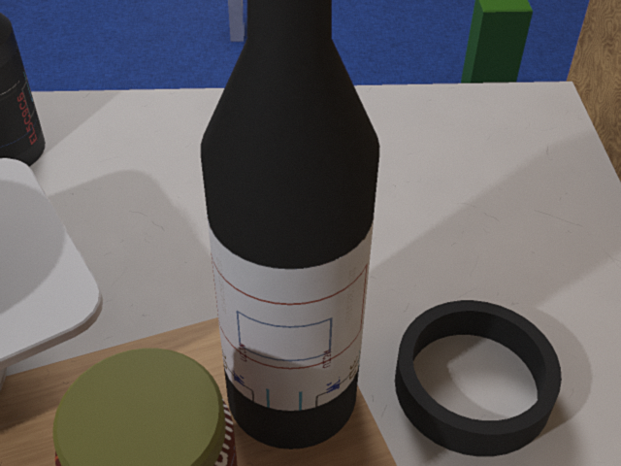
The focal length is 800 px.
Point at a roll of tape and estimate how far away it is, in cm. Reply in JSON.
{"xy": [498, 331], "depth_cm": 49.2}
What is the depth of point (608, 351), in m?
0.495
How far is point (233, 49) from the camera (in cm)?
238.5
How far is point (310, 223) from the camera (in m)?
0.319
